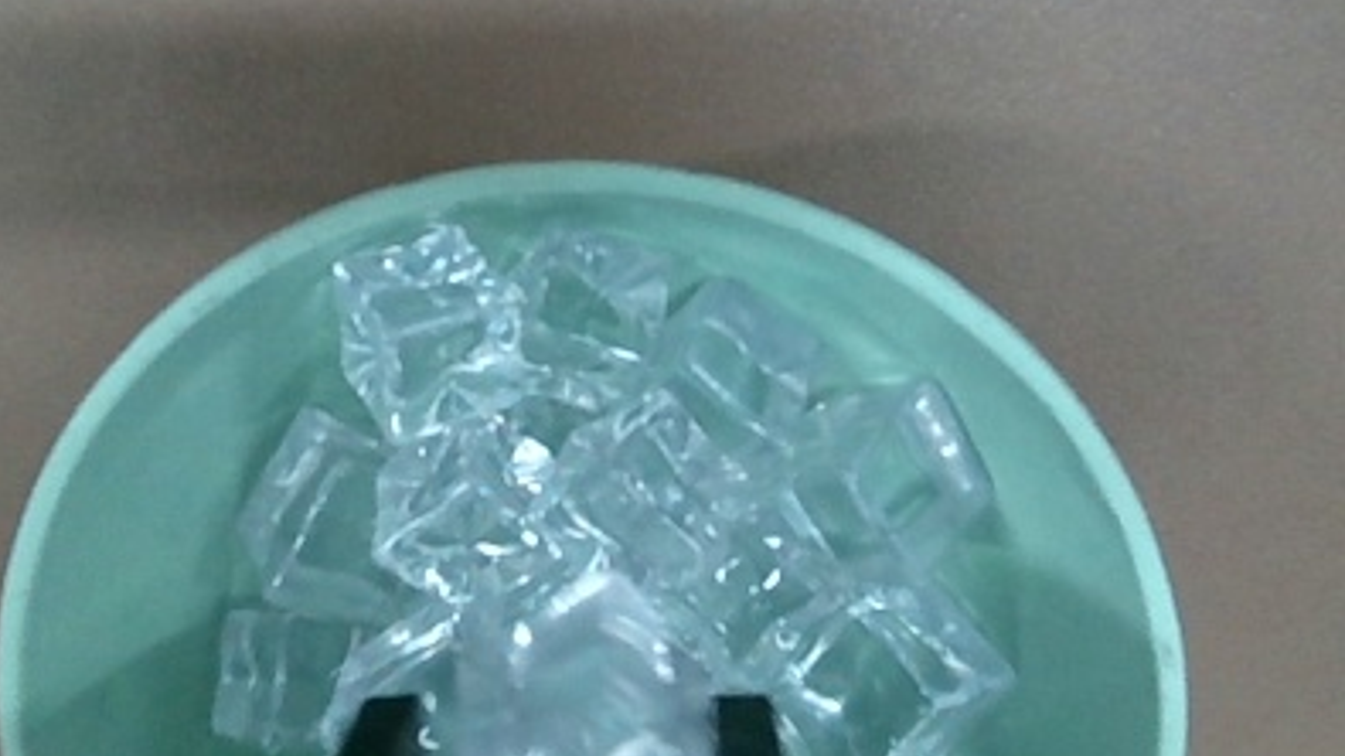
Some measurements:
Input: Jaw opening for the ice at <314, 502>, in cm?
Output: 2 cm.
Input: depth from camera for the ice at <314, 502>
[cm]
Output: 17 cm.
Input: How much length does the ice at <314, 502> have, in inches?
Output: 1 in.
